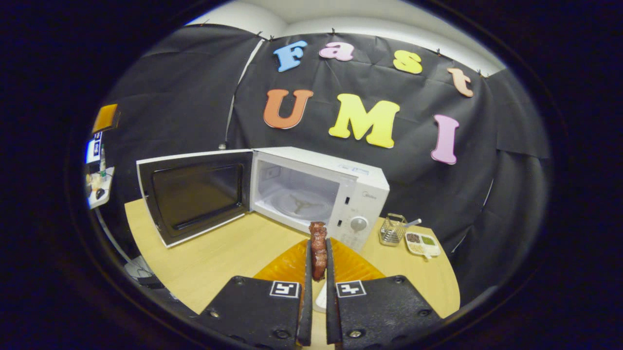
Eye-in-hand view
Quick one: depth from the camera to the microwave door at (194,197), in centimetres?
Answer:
Approximately 33.8 centimetres
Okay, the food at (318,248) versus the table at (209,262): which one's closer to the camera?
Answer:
The food
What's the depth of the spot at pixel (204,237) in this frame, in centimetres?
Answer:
Approximately 34.2 centimetres
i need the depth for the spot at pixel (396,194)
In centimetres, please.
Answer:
Approximately 75.9 centimetres
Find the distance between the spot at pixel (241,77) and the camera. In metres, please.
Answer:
Approximately 0.805 metres
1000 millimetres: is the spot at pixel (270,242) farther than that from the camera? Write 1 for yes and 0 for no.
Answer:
0
